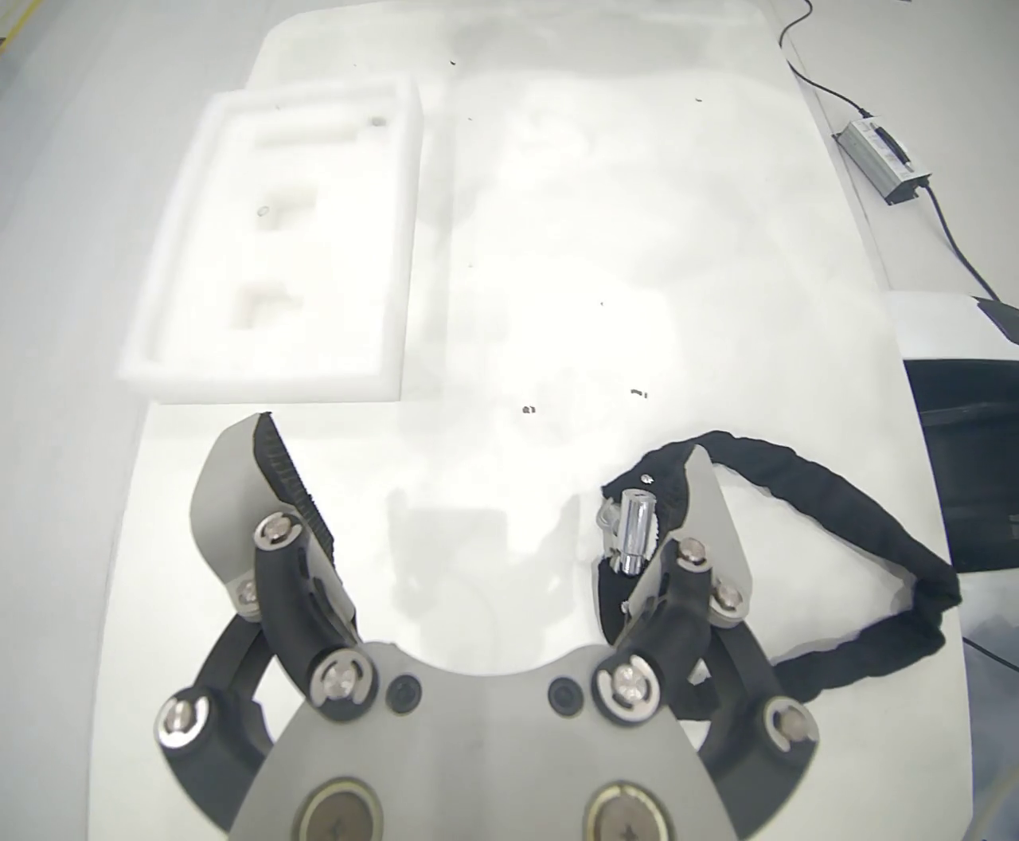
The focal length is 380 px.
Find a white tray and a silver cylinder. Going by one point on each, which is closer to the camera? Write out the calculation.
White tray: pixel (274, 293), depth ≈ 28.1 cm
Silver cylinder: pixel (638, 503), depth ≈ 21.7 cm
Comparison: 21.7 < 28.1
Closer: silver cylinder
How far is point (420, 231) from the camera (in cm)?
32.8
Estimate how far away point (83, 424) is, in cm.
32.6
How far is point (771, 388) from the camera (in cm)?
27.1
